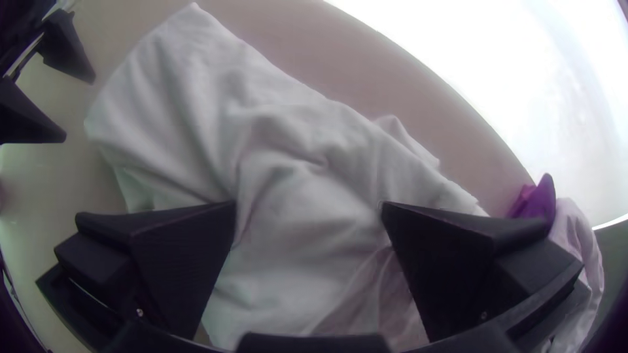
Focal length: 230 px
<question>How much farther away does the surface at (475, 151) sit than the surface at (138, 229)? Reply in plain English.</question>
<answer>Close to 160 millimeters.</answer>
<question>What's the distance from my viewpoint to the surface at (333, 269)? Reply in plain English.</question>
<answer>It's 102 millimeters away.</answer>
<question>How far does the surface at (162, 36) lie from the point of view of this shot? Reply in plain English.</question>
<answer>The camera is 113 millimeters from the surface at (162, 36).</answer>
